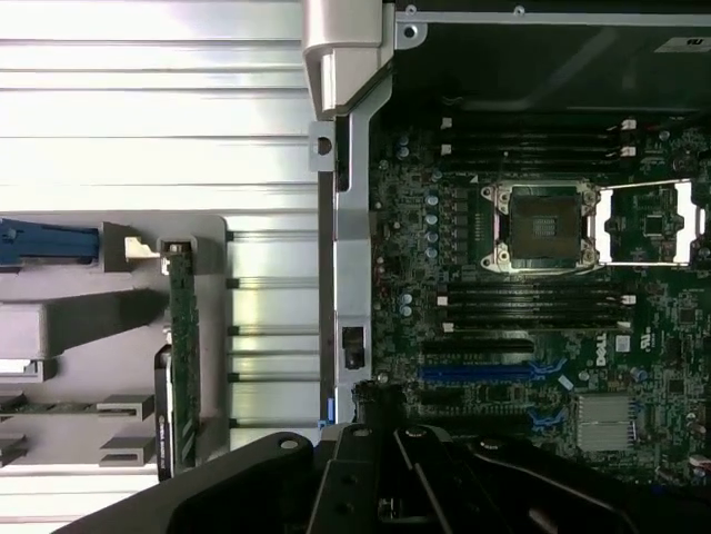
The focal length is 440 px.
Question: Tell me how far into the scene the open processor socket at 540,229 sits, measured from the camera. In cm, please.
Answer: Looks like 35.1 centimeters.

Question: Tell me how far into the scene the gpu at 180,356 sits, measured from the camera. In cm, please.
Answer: Looks like 29.9 centimeters.

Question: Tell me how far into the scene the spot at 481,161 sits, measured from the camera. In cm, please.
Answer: Looks like 34.9 centimeters.

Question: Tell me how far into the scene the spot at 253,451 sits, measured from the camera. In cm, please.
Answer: Looks like 9.7 centimeters.

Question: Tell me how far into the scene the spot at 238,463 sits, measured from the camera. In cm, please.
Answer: Looks like 9.1 centimeters.

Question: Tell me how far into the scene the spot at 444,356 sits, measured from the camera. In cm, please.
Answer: Looks like 35.4 centimeters.

